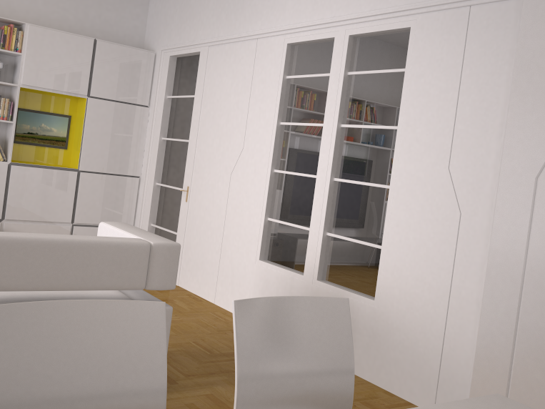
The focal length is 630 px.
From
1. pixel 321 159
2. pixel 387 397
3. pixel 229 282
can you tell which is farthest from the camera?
pixel 229 282

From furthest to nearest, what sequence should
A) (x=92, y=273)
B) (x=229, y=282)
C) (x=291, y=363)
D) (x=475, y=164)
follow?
(x=229, y=282)
(x=475, y=164)
(x=92, y=273)
(x=291, y=363)

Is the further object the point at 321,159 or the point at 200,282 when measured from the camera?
the point at 200,282

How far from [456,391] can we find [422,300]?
55cm

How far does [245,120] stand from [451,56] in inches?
88.8

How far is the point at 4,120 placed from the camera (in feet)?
21.1

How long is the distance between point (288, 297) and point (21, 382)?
0.87 meters

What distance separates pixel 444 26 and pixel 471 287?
161 cm

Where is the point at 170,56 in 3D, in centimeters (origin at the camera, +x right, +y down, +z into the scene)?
(-115, -166, 702)

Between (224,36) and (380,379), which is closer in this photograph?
(380,379)

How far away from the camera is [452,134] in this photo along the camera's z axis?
12.7ft

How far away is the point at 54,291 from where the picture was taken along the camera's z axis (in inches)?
133

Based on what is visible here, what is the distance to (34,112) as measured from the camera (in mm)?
6874

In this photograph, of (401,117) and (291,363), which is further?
(401,117)

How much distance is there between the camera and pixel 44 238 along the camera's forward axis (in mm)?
3056

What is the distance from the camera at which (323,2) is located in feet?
16.2

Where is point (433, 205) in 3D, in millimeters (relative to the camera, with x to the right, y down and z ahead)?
(997, 5, 3946)

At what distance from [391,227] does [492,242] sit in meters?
0.89

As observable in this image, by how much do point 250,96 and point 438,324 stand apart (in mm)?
2738

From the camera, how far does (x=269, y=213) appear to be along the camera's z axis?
17.7 feet

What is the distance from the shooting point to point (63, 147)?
7.11 m

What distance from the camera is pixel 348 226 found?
4.61m

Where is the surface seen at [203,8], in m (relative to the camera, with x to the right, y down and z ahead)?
(-0.72, -2.04, 6.49)
